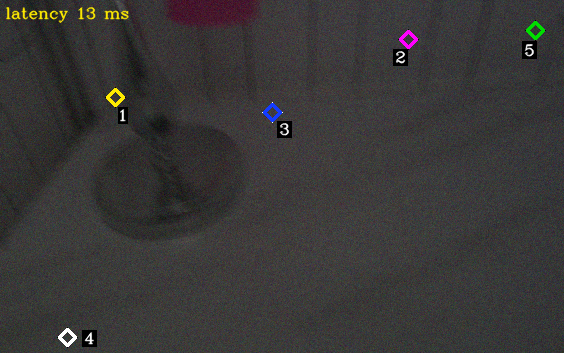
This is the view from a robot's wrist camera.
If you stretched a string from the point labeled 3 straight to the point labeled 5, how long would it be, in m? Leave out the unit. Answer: 0.28
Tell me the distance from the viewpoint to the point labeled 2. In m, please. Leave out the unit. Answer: 0.48
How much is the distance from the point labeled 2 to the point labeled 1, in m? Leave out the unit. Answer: 0.37
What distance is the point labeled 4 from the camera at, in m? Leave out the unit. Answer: 0.23
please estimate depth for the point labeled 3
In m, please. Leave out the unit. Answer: 0.45
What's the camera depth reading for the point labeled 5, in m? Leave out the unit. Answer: 0.47
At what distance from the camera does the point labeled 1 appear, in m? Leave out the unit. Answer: 0.51
